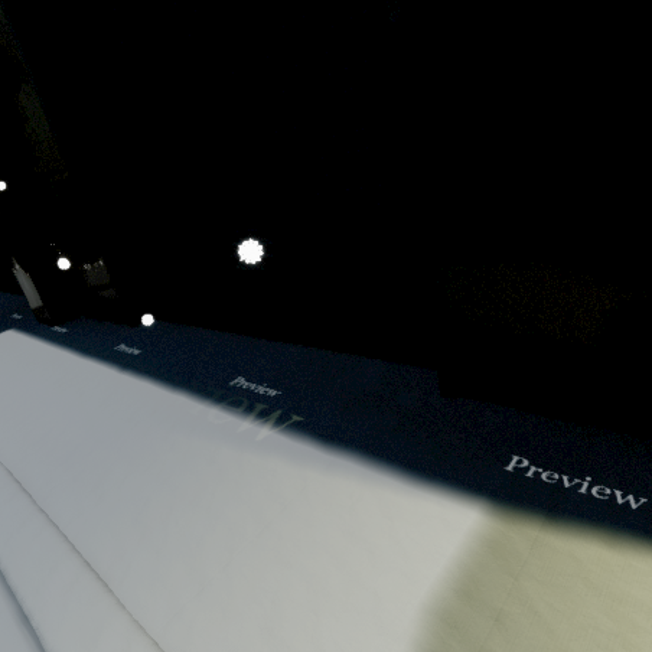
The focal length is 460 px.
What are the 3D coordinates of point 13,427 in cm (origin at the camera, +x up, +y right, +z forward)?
(-106, -325, 447)

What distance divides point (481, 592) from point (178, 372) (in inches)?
143

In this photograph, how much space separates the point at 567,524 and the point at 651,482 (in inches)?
20.7

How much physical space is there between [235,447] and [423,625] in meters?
1.82

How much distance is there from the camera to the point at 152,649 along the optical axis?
2.08m

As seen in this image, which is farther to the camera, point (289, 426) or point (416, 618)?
point (289, 426)

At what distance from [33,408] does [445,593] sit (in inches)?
181

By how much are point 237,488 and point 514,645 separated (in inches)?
68.5

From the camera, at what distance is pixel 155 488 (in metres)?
3.18

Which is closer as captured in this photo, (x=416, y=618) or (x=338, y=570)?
(x=416, y=618)

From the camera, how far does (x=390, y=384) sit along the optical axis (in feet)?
12.6

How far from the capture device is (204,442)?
358cm

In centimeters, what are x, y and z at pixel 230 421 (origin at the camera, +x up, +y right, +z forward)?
(-80, -81, 377)

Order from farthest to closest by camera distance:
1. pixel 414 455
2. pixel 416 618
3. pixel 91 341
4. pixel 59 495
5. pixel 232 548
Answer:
pixel 91 341
pixel 59 495
pixel 414 455
pixel 232 548
pixel 416 618

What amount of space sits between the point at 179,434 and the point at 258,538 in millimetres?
1432

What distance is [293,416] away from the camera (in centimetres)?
367

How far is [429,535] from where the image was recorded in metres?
2.44

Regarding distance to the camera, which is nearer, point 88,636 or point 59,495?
point 88,636

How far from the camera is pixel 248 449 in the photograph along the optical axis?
339 centimetres

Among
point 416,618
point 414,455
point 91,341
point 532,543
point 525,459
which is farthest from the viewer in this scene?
point 91,341

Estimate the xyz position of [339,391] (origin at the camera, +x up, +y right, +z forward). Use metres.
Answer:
(-0.55, 0.09, 3.90)

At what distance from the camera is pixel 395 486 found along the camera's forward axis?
279cm

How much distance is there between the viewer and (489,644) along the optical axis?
1.92 m
